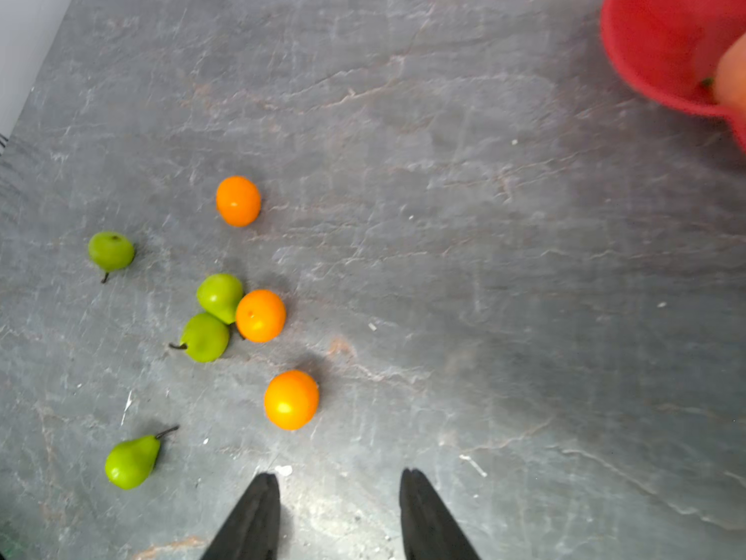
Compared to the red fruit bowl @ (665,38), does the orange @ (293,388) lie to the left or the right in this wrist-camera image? left
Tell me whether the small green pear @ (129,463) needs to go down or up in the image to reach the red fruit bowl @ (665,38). up
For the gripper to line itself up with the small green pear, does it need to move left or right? left
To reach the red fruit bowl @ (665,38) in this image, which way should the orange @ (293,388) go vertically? up
